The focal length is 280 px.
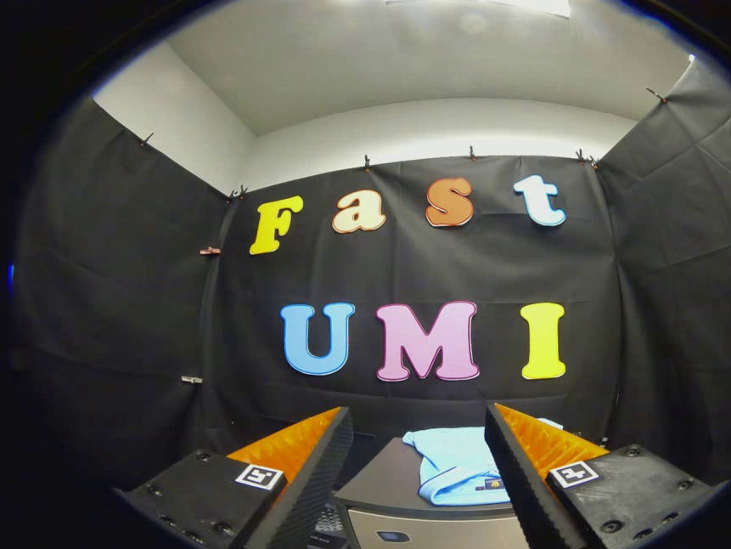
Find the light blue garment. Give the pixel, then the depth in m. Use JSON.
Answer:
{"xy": [455, 463], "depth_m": 0.333}

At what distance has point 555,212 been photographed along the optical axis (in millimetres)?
945

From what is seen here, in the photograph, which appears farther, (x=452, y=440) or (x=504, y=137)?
(x=504, y=137)

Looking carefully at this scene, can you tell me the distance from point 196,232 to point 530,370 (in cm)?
168.8

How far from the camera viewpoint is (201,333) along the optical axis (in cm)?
119.6

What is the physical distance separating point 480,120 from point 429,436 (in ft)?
7.203

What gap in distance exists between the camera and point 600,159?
0.933 metres

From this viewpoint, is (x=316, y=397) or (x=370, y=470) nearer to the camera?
(x=370, y=470)

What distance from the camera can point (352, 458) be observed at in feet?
2.736

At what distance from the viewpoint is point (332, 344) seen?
1028 mm

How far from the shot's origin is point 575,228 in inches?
35.10

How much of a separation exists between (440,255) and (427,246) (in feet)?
0.215

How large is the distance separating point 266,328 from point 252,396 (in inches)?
14.08

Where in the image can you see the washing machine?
(431,538)

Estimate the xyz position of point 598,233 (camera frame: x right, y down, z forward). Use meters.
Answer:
(0.950, -0.227, 0.847)

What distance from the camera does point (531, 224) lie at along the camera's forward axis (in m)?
0.959

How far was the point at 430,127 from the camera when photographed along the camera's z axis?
172.8cm

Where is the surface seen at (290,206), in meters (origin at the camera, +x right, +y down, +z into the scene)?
(-0.398, -0.400, 1.377)

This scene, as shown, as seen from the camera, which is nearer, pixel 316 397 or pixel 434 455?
pixel 434 455
